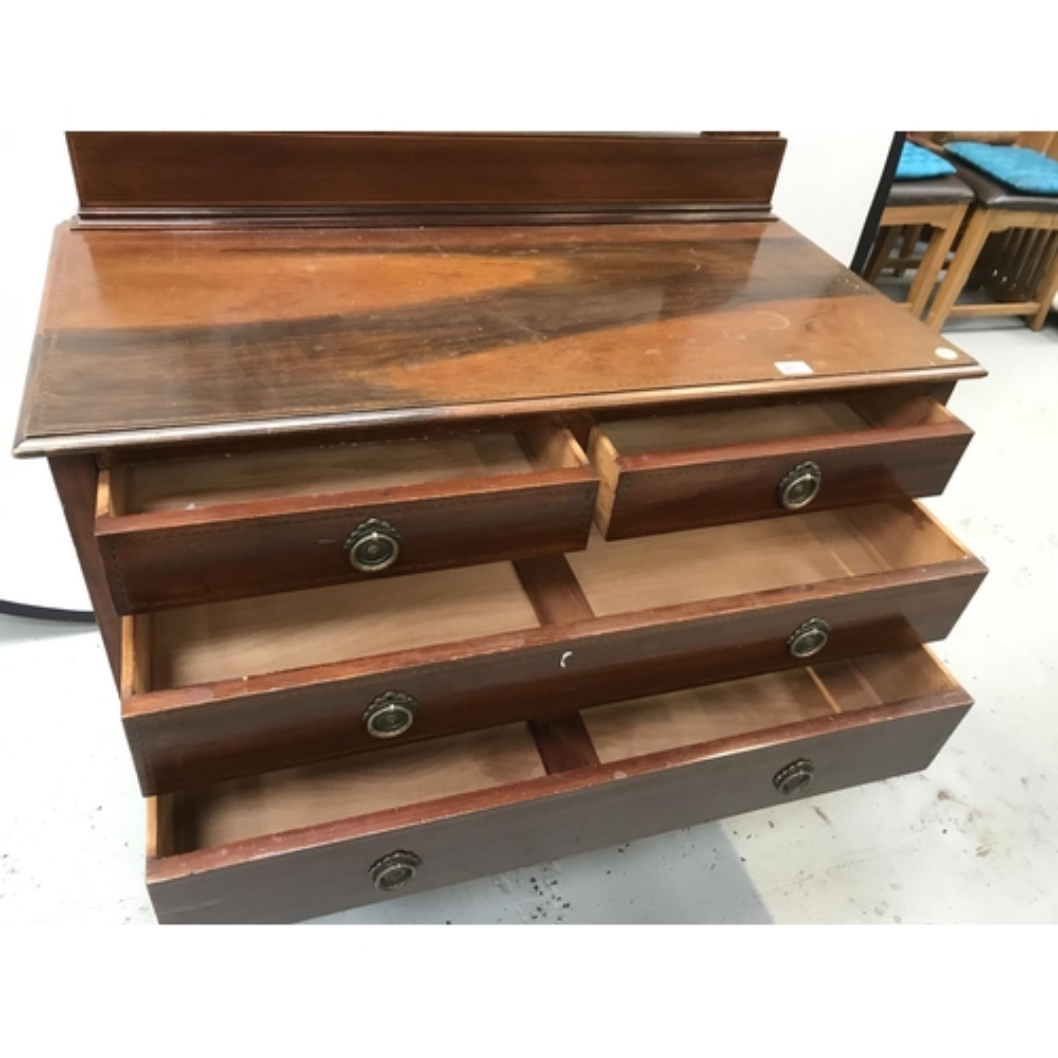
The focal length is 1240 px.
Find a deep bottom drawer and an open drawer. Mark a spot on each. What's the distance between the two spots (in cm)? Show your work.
Deep bottom drawer: at (536, 807), depth ~ 132.1 cm
Open drawer: at (527, 640), depth ~ 128.6 cm
Offset across the image ~ 18.1 cm
Depth offset = 132.1 - 128.6 = 3.5 cm
Straight-line distance = sqrt(offset across the image**2 + depth offset**2) = sqrt(18.1**2 + 3.5**2) = 18.4 cm
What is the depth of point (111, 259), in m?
1.371
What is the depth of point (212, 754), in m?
1.235
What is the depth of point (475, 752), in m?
1.471
